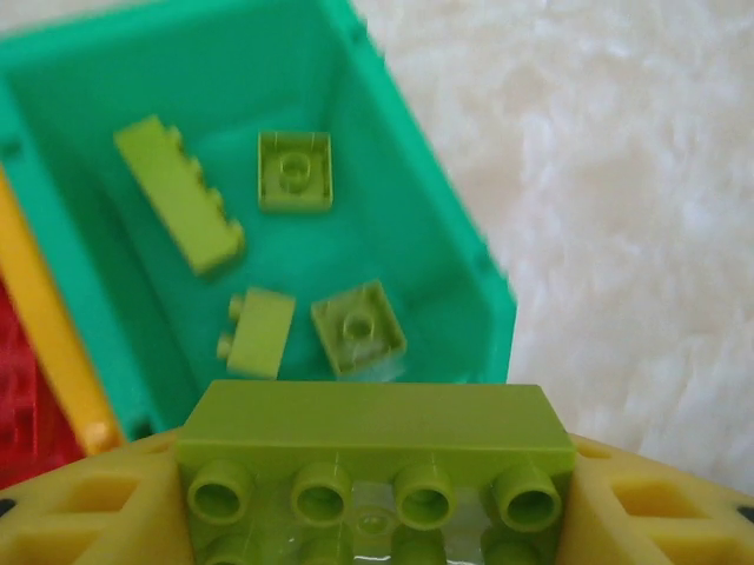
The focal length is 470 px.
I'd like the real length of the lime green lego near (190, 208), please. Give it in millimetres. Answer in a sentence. I'd put the lime green lego near (190, 208) at 66 mm.
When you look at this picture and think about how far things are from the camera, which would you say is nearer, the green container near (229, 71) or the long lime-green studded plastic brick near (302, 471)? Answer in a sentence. The nearer one is the long lime-green studded plastic brick.
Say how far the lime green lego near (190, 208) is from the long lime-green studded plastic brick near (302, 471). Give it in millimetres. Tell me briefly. About 137 mm.
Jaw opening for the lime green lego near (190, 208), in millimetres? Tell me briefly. Approximately 21 mm.
